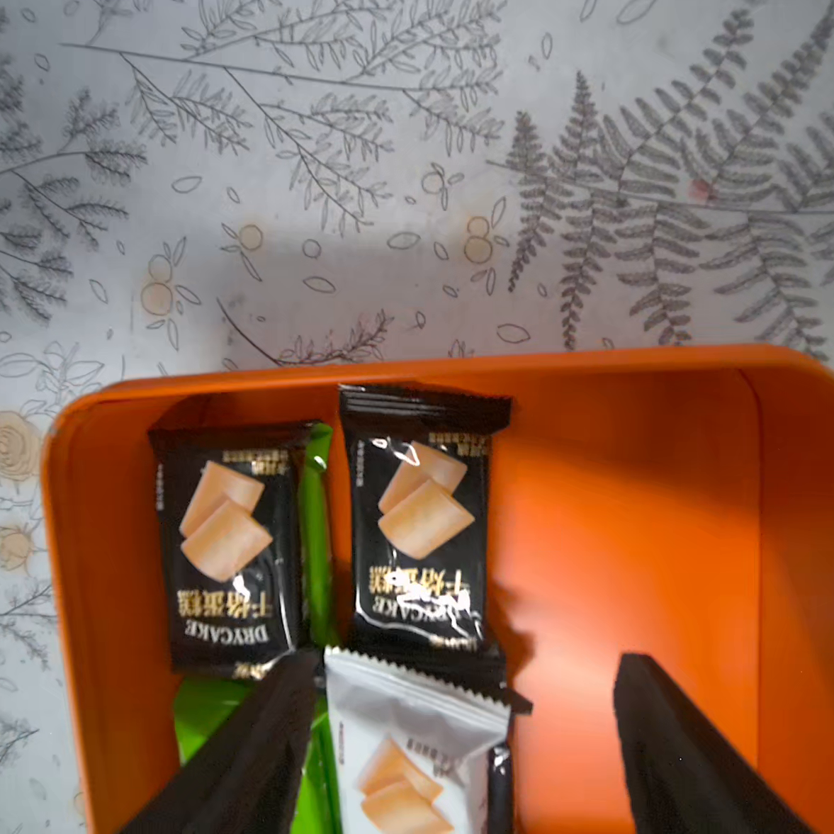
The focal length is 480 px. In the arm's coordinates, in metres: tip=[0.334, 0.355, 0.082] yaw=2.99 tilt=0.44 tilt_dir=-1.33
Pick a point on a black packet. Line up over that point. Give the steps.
Black packet: pixel (419, 521)
Going straight down, the gripper lands at: (499, 564)
Gap right in the image ≈ -0.023 m
Gap up in the image ≈ 0.017 m
Image right, in the arm's axes = (cos(yaw), sin(yaw)) = (cos(2.99), sin(2.99)) = (-0.989, 0.151)
Image up, in the arm's axes = (-sin(yaw), cos(yaw)) = (-0.151, -0.989)
Move = gap right × image right + gap up × image up = -0.023 × (-0.989, 0.151) + 0.017 × (-0.151, -0.989) = (0.020, -0.020) m
New position = tip + move = (0.334, 0.355) + (0.020, -0.020) = (0.354, 0.335) m
Distance to move = √(0.020² + (-0.020)²) = 0.028 m
Lined up before the move (within 0.02 m)? 0.028 ≥ 0.02, so no
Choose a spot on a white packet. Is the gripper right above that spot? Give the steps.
White packet: pixel (417, 749)
Going straight down, the gripper lands at: (499, 564)
Gap right in the image ≈ -0.019 m
Gap up in the image ≈ -0.037 m
Image right, in the arm's axes = (cos(yaw), sin(yaw)) = (cos(2.99), sin(2.99)) = (-0.989, 0.151)
Image up, in the arm's axes = (-sin(yaw), cos(yaw)) = (-0.151, -0.989)
Move = gap right × image right + gap up × image up = -0.019 × (-0.989, 0.151) + (-0.037) × (-0.151, -0.989) = (0.024, 0.034) m
New position = tip + move = (0.334, 0.355) + (0.024, 0.034) = (0.358, 0.389) m
Distance to move = √(0.024² + 0.034²) = 0.042 m
Lined up (within 0.02 m)? 0.042 ≥ 0.02, so no
